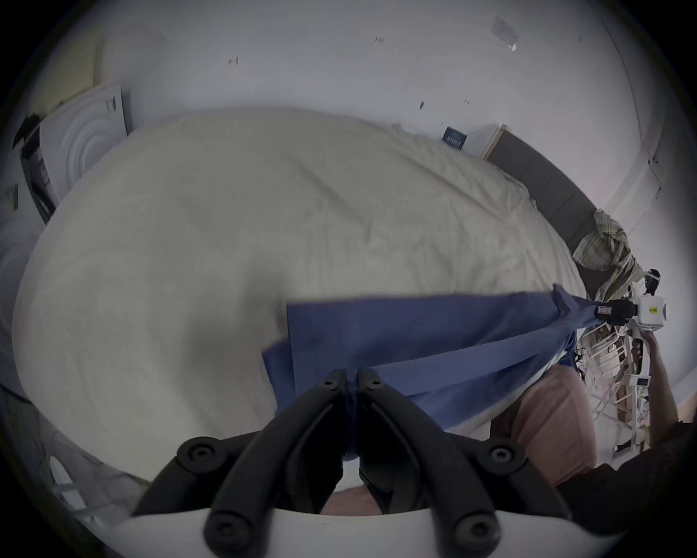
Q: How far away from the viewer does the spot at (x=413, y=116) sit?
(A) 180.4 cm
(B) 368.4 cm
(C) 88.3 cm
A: C
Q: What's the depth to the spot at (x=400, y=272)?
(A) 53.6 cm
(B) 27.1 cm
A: B
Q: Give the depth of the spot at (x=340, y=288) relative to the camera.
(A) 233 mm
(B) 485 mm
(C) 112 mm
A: A
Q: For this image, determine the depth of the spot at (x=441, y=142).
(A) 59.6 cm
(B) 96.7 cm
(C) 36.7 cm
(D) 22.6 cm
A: B
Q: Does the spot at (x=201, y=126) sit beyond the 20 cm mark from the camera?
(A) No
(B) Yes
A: B
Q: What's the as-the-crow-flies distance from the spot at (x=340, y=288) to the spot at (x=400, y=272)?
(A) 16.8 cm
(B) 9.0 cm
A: B
